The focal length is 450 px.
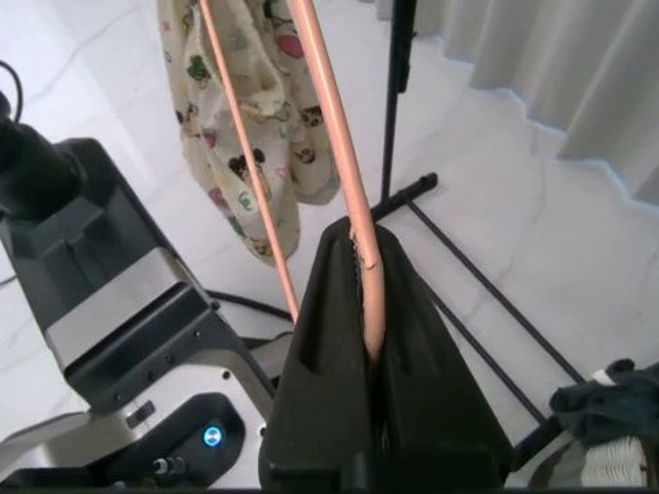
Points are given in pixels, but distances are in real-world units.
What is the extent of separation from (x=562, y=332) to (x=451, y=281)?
1.003 feet

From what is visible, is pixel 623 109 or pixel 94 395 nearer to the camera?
pixel 94 395

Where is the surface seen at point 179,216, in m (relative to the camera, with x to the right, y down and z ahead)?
(-0.481, -0.098, 1.399)

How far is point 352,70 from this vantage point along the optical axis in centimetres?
169.2

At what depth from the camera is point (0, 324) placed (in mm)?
1201

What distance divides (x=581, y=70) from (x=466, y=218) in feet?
1.763

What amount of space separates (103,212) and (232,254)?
84.1 cm

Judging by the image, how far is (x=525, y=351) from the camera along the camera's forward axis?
1.131 meters

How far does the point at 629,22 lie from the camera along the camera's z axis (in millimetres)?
1080

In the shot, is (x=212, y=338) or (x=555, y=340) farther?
(x=555, y=340)

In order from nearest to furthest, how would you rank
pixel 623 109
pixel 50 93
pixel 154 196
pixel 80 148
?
pixel 80 148, pixel 623 109, pixel 154 196, pixel 50 93

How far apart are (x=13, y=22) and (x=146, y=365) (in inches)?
92.94

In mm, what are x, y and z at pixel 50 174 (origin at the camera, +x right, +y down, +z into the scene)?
(-293, -76, 452)

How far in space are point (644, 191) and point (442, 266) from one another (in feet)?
2.081

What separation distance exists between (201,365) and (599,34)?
1.342 metres

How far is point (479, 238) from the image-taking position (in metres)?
1.309

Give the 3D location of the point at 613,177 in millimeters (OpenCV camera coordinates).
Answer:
(872, -214, 1375)

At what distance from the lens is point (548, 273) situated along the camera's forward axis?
1240mm

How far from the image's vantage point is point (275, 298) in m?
1.234

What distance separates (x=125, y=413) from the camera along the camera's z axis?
38.3cm

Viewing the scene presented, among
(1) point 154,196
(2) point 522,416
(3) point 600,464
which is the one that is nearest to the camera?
(3) point 600,464

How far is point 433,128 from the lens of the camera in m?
1.534
